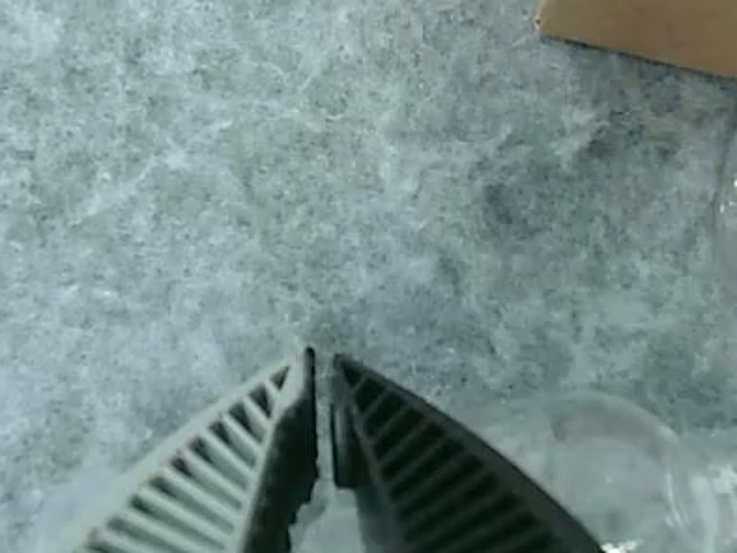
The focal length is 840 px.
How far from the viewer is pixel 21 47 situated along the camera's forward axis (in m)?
0.169

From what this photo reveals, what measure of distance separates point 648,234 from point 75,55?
0.118 metres

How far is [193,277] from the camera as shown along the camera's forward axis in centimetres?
16.1

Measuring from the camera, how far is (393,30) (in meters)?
0.171

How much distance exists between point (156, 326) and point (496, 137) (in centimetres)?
7.5

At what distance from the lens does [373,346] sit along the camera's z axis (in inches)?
6.27

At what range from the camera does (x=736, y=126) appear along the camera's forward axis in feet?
0.556

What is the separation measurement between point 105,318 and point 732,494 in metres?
0.119

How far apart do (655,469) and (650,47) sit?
87mm

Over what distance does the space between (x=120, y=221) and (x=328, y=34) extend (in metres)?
0.055

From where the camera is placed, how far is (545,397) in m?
0.157

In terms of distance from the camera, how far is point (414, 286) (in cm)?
16.2

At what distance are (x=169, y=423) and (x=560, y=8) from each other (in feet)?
0.363

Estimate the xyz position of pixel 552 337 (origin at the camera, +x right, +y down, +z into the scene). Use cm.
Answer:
(3.5, 1.2, 16.0)

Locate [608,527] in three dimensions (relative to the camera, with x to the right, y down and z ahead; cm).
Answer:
(4.3, 4.5, 15.0)

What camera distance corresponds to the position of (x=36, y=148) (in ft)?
0.543

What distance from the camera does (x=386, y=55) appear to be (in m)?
0.170

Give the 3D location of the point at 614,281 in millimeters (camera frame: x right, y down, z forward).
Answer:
(48, 1, 163)
